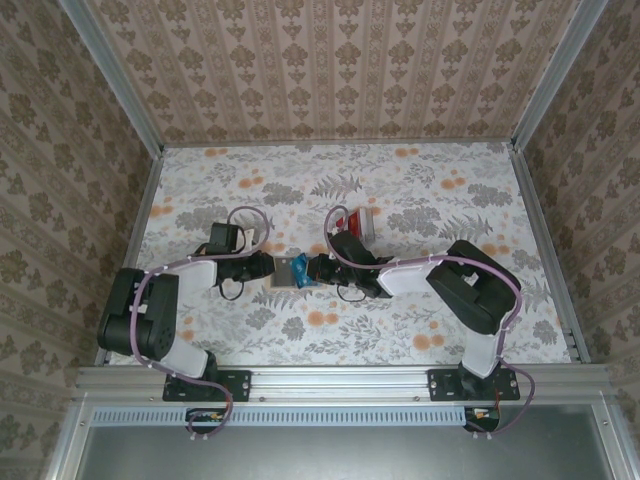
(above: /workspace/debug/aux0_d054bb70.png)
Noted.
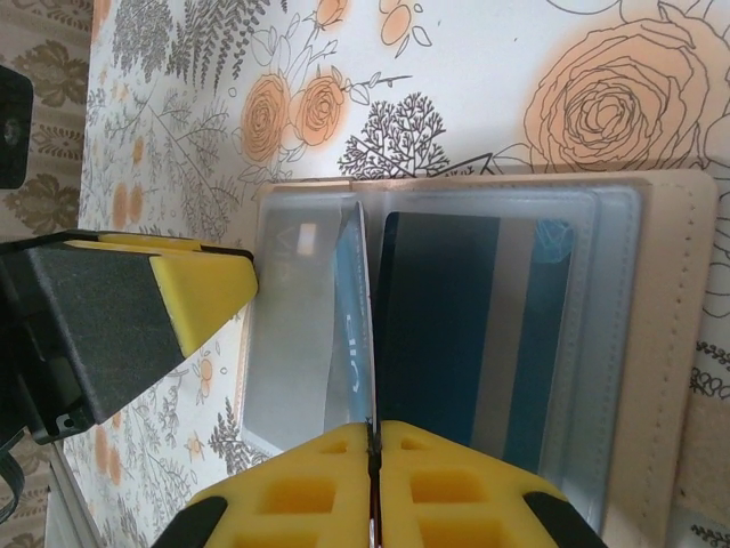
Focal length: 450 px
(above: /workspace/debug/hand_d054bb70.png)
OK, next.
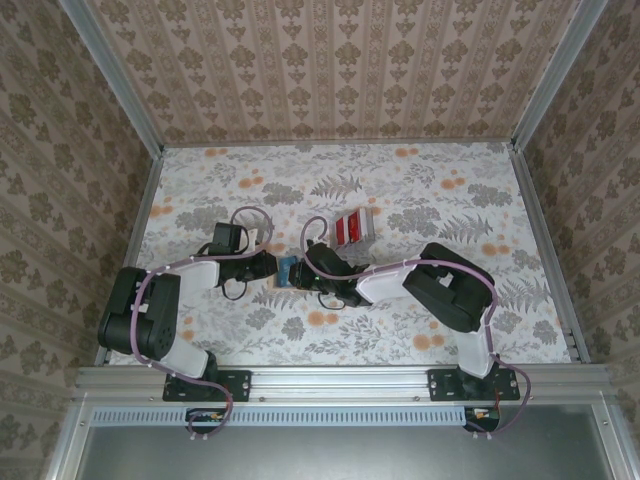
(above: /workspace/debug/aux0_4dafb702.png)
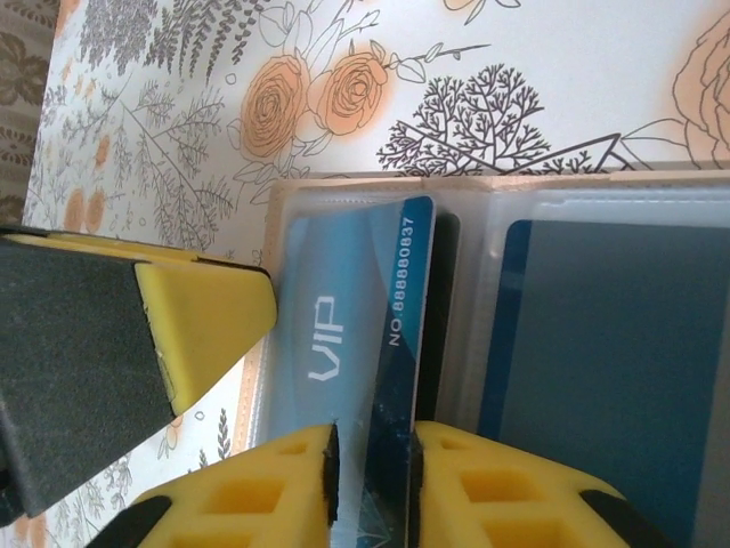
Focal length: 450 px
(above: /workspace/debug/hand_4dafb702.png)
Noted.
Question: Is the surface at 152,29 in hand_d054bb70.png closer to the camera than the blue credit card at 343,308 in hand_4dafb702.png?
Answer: No

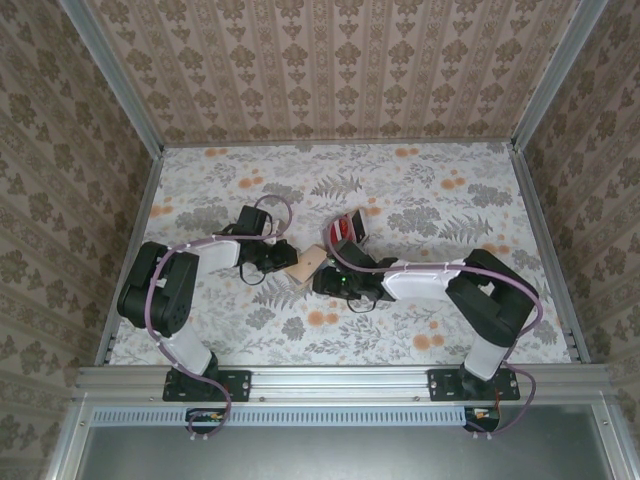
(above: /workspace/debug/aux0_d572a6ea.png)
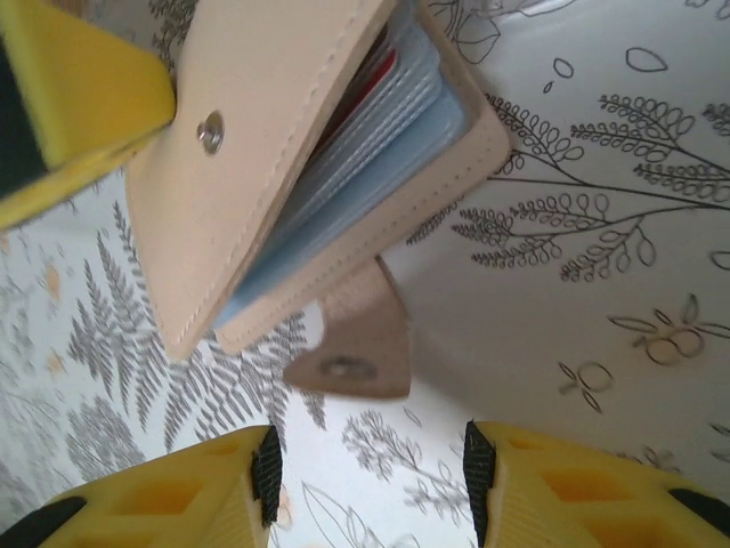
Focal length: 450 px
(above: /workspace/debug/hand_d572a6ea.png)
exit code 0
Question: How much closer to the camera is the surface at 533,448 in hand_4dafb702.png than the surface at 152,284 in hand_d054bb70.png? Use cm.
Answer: 5.5

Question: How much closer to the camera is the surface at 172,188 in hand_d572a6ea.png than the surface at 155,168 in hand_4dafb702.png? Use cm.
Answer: 11.5

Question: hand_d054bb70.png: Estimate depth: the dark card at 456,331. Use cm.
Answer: 11.2

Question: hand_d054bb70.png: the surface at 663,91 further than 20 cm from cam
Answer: No

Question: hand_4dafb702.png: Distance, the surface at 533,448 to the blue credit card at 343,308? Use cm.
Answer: 5.1

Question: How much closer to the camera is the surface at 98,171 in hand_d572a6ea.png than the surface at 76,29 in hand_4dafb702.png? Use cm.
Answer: 22.4

